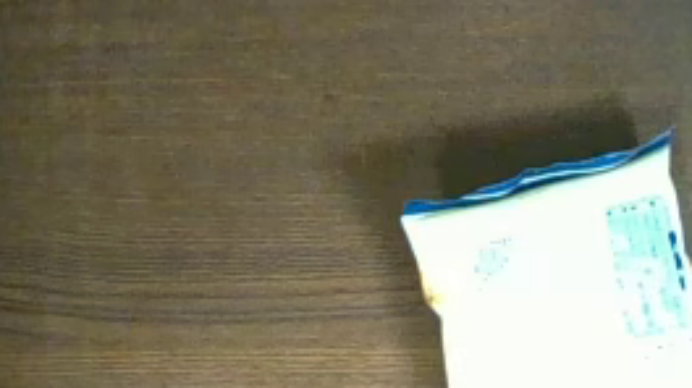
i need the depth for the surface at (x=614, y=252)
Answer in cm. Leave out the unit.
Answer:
39.0
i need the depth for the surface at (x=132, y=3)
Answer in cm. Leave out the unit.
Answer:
42.6
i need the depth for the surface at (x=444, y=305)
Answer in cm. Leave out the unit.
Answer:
39.5
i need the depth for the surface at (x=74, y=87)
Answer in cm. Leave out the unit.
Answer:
42.0
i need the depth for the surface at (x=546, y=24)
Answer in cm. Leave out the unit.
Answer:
43.4
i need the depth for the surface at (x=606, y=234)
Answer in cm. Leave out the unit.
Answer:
39.0
